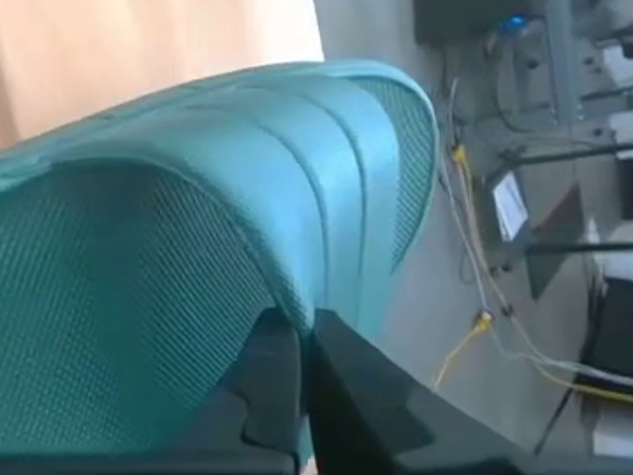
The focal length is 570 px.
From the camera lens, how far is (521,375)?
11.295 feet

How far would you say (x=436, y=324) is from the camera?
261.1 cm

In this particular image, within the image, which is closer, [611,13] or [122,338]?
[122,338]

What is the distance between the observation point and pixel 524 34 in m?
2.78

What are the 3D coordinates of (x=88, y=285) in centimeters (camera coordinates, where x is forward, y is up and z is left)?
(13.2, -1.2, 5.5)

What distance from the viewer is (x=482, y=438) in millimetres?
66

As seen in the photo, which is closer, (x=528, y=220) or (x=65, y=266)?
(x=65, y=266)

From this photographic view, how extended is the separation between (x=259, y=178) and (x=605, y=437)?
188.11 inches

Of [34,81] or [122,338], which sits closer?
[122,338]

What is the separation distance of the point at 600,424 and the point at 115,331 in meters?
4.77

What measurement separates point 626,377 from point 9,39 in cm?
418.9

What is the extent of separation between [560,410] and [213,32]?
4.09 meters

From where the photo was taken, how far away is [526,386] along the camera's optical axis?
3.49m

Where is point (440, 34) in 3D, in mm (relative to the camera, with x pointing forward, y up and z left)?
(2652, 892, -532)

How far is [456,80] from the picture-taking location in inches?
117.54

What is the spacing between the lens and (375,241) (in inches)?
6.02

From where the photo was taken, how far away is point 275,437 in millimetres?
62

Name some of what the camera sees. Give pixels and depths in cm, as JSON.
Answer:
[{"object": "ribbed strap", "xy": [352, 132], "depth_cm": 14.9}]
